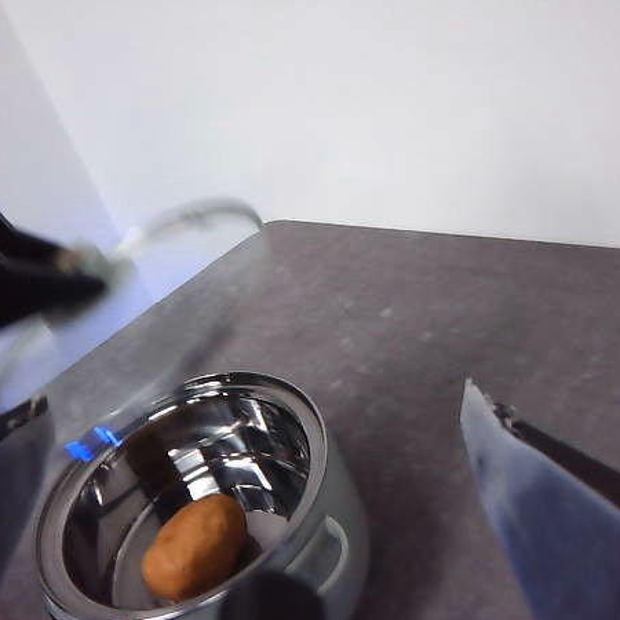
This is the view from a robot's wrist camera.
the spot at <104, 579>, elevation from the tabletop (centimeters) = 5.8
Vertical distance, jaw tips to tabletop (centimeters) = 36.8
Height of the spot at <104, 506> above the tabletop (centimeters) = 9.3
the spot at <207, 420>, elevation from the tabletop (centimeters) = 10.5
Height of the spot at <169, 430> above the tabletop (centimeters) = 11.1
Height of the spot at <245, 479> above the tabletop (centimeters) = 4.2
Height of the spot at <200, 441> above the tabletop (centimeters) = 8.8
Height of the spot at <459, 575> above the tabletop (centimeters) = 0.0
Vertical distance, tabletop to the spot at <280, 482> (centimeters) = 4.0
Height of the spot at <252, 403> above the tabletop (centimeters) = 11.6
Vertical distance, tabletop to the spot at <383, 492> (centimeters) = 0.0
